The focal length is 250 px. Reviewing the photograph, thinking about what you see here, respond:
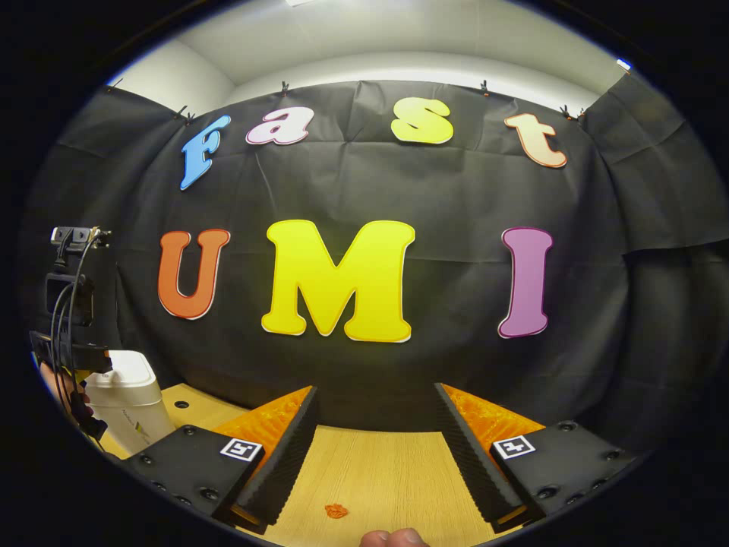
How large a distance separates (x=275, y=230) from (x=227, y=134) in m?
0.532

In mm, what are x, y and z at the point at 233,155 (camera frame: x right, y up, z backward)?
(-421, 427, -607)

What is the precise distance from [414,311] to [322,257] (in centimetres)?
24.2

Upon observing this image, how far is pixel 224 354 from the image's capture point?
0.550 m

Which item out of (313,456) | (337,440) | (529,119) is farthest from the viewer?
(529,119)

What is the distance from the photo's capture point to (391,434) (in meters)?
0.554

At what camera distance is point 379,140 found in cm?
60.8

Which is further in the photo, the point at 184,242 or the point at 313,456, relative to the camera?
the point at 184,242

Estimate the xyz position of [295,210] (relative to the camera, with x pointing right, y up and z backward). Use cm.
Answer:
(-17.2, 17.7, -57.1)

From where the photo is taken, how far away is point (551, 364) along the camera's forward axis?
46.9 cm

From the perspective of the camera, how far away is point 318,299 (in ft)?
1.727

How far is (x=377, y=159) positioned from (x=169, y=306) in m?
0.766

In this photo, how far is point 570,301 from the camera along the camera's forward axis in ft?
1.551

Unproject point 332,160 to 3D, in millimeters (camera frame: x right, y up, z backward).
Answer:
(-90, 351, -601)

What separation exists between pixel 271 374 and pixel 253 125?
2.930 ft

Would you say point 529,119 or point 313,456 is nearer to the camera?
point 313,456

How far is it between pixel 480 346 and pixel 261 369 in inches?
21.35

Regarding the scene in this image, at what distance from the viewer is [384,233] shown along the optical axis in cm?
52.9

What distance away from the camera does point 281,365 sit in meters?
0.538

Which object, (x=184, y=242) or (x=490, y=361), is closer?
(x=490, y=361)

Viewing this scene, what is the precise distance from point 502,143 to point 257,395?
3.735 feet

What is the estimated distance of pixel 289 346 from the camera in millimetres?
534

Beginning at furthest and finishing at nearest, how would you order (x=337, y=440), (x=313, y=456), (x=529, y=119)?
(x=529, y=119), (x=337, y=440), (x=313, y=456)
